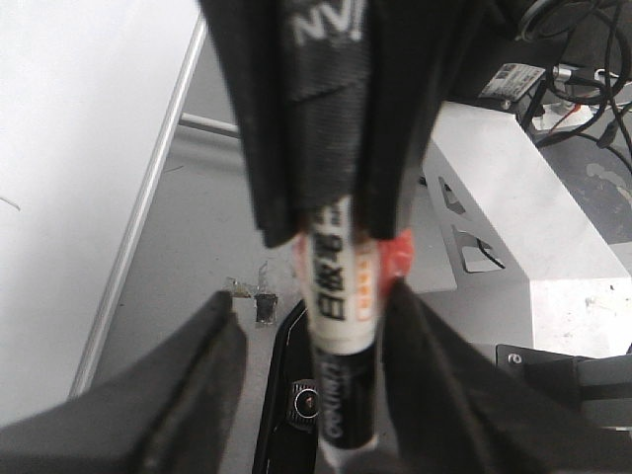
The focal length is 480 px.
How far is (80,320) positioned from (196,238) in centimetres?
77.9

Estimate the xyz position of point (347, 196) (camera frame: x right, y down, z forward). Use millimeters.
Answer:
(6, -4, 91)

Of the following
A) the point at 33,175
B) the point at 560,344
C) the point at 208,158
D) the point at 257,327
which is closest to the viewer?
the point at 33,175

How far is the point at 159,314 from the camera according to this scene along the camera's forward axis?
1092mm

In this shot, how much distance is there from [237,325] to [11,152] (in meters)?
0.308

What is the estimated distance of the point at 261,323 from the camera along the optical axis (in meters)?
1.133

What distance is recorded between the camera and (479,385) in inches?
3.12

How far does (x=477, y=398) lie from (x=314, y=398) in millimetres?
900

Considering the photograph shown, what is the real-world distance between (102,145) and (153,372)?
1.241ft

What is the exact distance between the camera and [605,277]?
1.705 feet

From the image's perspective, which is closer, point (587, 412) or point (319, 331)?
point (319, 331)

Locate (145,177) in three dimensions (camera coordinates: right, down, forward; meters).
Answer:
(-0.164, -0.036, 0.467)

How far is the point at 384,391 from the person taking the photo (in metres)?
0.147

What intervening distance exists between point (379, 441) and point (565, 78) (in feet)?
1.494

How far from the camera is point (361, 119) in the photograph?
0.086m

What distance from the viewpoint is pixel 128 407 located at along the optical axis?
7.0 cm

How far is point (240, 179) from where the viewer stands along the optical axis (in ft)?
4.111

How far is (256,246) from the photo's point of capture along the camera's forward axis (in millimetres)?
1198

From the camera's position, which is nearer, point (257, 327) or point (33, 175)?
point (33, 175)

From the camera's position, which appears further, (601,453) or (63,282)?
(63,282)

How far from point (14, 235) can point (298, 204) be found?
1.080 feet

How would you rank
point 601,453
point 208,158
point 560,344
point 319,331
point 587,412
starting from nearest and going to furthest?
point 601,453 → point 319,331 → point 587,412 → point 560,344 → point 208,158

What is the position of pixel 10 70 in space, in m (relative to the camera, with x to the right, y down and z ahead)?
(-0.212, -0.100, 0.338)
